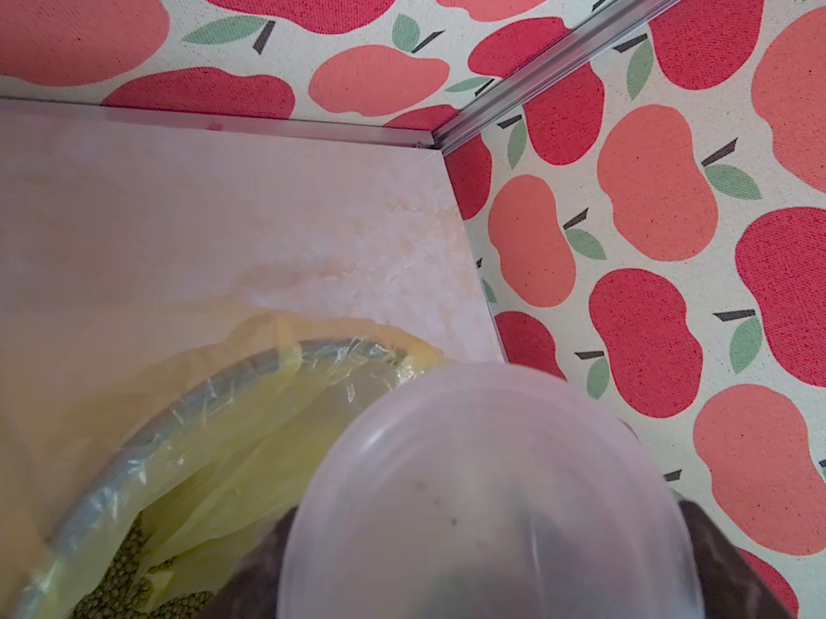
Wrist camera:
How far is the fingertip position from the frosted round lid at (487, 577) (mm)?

18 mm

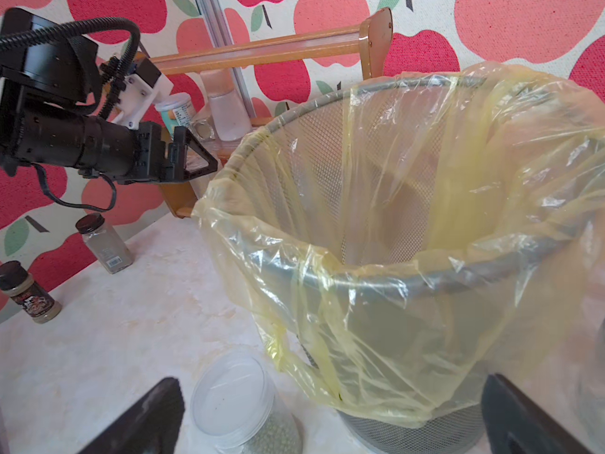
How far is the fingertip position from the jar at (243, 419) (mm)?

183 mm

